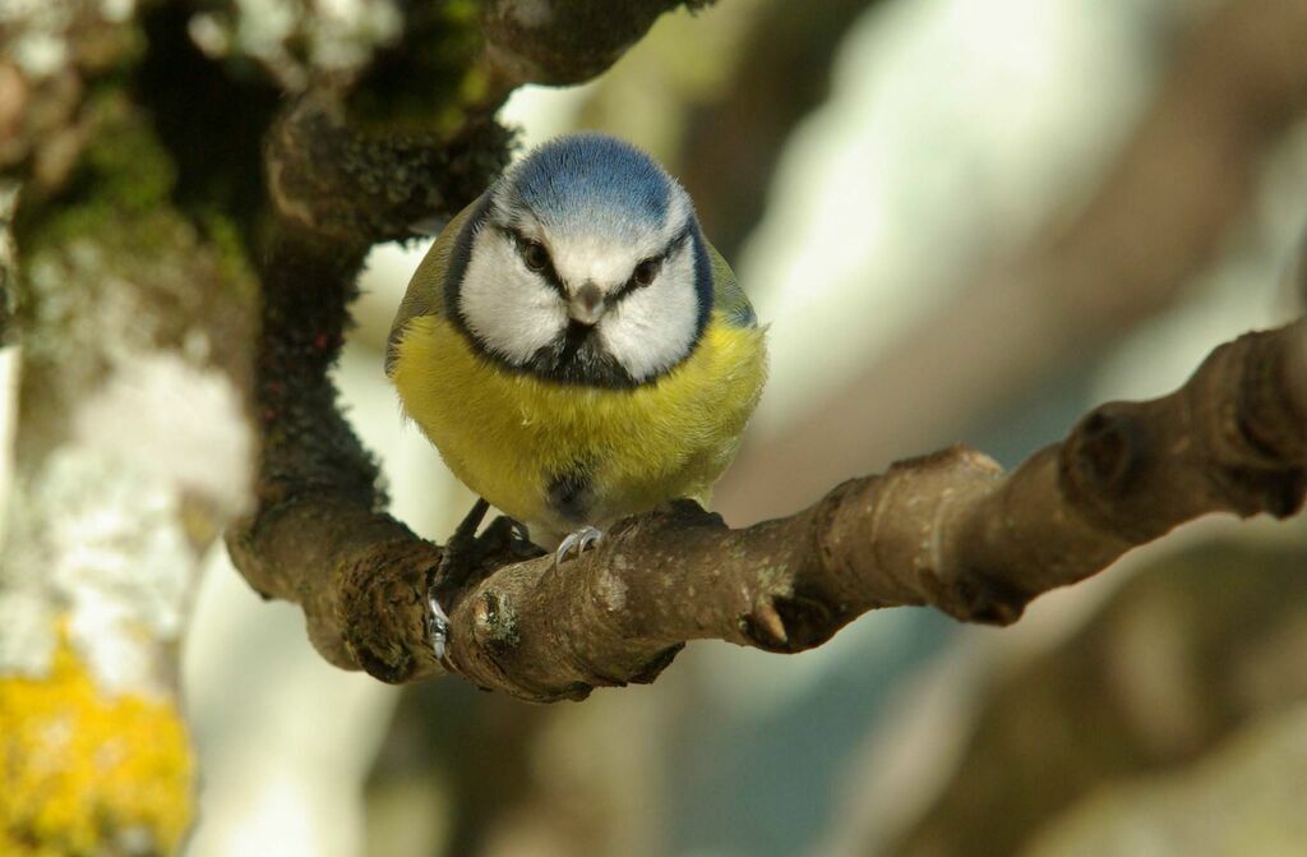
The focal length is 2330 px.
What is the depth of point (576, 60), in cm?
30.1
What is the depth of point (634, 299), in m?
0.33
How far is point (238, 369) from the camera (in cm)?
33.4
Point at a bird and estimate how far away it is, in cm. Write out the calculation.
Location: (578, 344)
Opposite edges: (562, 137), (590, 544)
Apparent size = √((590 − 562)² + (544 − 137)²) = 408 px
True size ≈ 5.8 cm
Distance = focal length × true size / apparent size = 2330 × 5.8 / 408 = 33.1 cm
